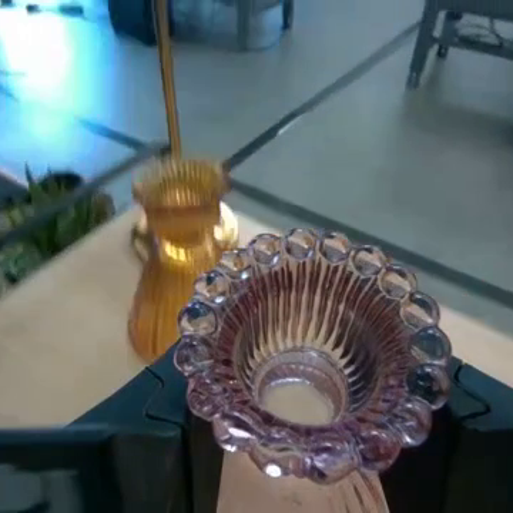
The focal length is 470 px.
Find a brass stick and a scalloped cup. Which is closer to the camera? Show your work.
Brass stick: at (166, 61), depth ≈ 22.5 cm
Scalloped cup: at (311, 355), depth ≈ 7.3 cm
Comparison: 7.3 < 22.5
Closer to the camera: scalloped cup
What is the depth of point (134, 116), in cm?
247.4
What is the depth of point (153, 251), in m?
0.210
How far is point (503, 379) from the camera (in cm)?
22.2
